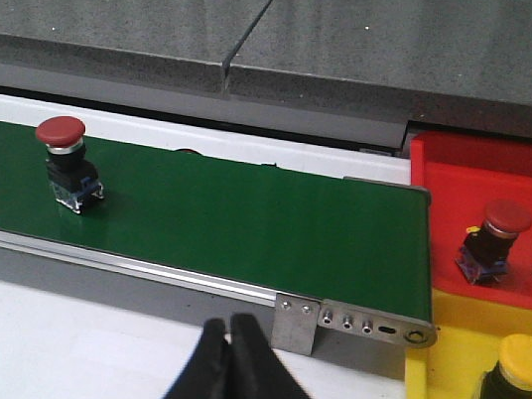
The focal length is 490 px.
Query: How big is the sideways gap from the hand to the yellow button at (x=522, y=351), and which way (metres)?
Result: 0.185 metres to the right.
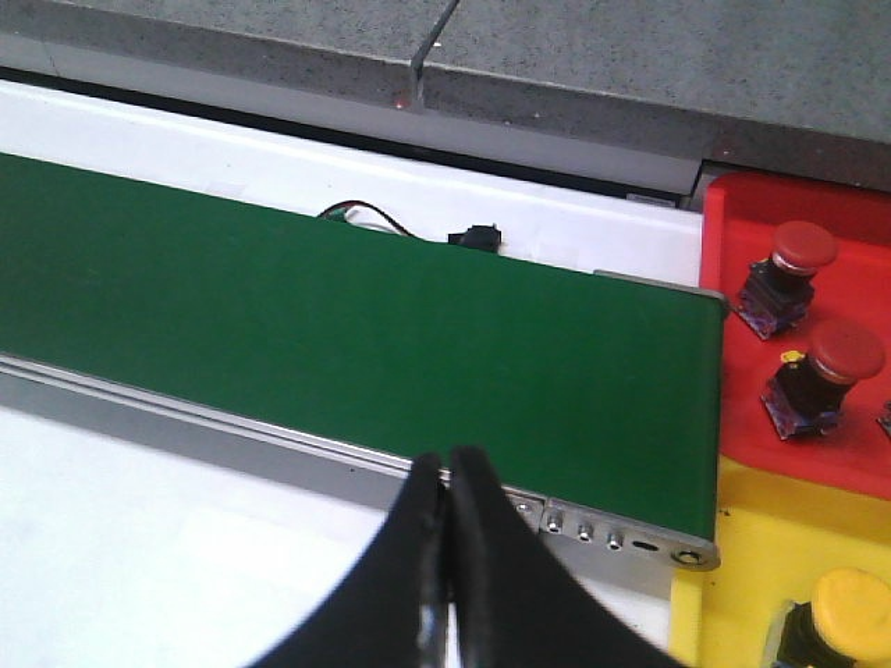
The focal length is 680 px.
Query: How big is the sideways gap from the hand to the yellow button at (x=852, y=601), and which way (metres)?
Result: 0.165 metres to the right.
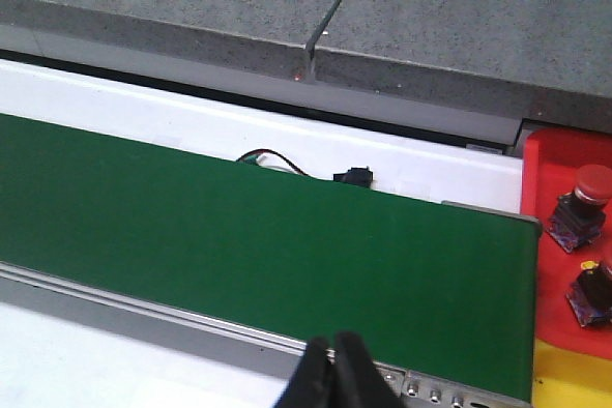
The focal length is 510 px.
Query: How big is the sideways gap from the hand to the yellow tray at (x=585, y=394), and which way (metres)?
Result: 0.185 metres to the right.
